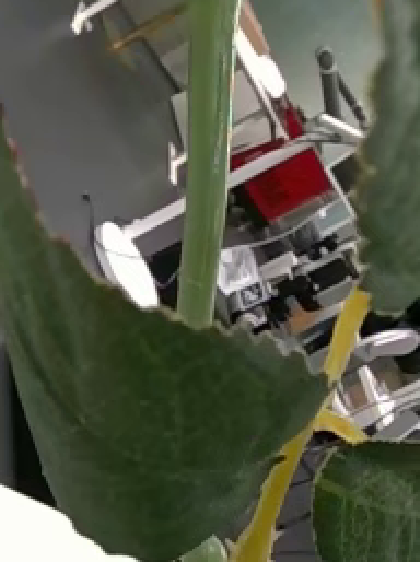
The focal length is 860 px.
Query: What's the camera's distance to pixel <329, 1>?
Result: Approx. 240.1 inches
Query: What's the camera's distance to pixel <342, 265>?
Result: Approx. 100.6 inches
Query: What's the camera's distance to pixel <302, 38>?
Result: Approx. 241.4 inches
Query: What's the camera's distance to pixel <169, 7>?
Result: Approx. 233.9 inches
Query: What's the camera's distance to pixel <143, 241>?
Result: Approx. 164.1 inches
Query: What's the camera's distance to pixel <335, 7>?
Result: Approx. 239.7 inches
